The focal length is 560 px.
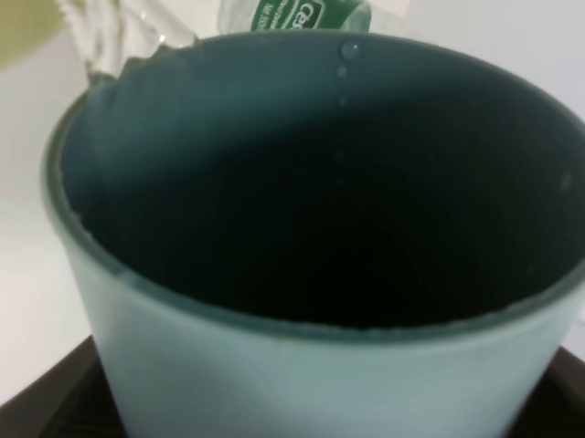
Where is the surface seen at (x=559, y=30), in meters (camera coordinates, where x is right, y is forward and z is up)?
(0.225, 0.476, 0.160)

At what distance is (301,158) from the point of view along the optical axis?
129 mm

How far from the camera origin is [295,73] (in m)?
0.115

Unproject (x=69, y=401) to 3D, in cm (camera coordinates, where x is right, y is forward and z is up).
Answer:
(-3.3, 8.3, -2.7)

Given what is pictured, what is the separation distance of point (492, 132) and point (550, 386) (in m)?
0.045

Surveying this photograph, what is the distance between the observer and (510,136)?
3.88 inches

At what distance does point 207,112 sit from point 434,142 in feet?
0.151

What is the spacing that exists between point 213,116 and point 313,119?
0.89 inches

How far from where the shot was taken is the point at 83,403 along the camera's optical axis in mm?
86

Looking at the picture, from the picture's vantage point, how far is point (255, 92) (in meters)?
0.115

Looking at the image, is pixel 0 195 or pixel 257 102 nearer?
pixel 257 102

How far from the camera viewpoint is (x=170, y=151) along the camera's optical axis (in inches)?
4.23

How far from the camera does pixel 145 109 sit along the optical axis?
0.098 meters

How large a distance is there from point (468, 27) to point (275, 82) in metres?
0.433

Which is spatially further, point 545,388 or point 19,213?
point 19,213

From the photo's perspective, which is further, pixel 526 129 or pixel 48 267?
pixel 48 267

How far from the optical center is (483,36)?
0.494 metres

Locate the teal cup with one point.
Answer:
[311, 365]
